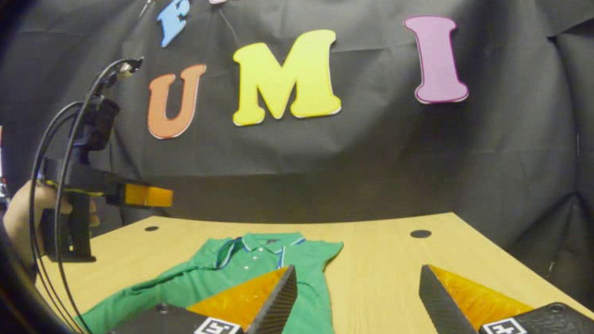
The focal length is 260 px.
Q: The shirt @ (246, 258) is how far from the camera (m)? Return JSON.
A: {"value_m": 0.524}
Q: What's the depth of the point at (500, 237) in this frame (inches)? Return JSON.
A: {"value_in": 20.8}
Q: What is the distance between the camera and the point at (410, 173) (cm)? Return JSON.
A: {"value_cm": 64.2}
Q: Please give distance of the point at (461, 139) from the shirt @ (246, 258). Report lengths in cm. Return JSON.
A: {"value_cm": 64.6}
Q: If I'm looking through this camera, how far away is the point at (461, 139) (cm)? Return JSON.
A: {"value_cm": 57.1}
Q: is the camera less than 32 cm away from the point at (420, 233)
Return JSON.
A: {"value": false}
